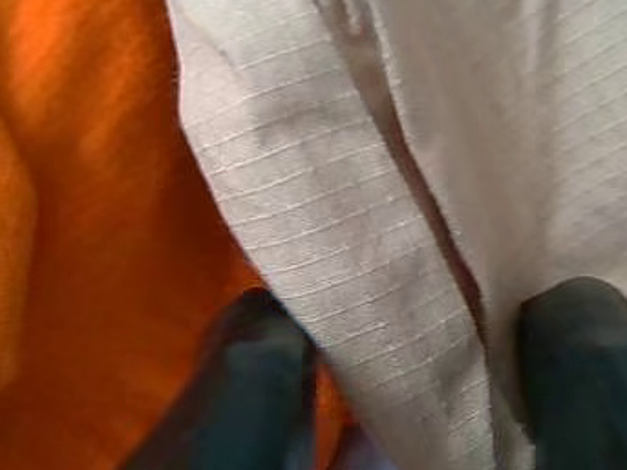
Find the distance between the spot at (125,302) and the camera.
Around 4.0 inches

How far away from the viewer does the spot at (163,324) sit?
Around 4.2 inches

Using depth, how far is the spot at (481,132) from the spot at (139,145)?
Around 1.7 inches

Checking: how far is the spot at (125,302) from the spot at (253,209)?
Around 1.2 inches

